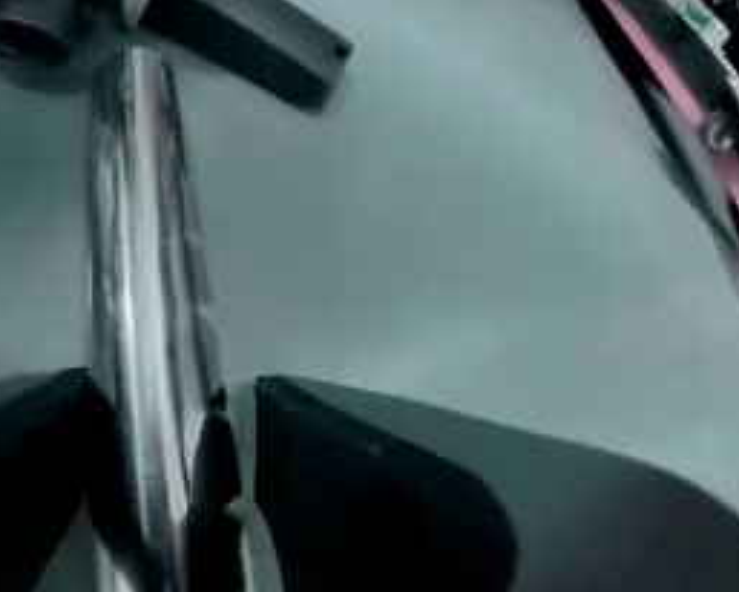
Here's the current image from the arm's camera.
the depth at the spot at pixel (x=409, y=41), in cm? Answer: About 25.9 centimeters.
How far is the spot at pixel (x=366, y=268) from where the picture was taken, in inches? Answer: It's about 6.7 inches away.
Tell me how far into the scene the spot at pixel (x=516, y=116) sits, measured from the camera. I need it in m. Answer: Close to 0.281 meters.
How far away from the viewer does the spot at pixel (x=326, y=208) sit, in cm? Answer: Around 17.1 centimeters.
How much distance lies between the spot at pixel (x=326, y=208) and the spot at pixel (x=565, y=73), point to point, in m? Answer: About 0.311 meters.
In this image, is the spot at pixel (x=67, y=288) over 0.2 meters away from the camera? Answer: No
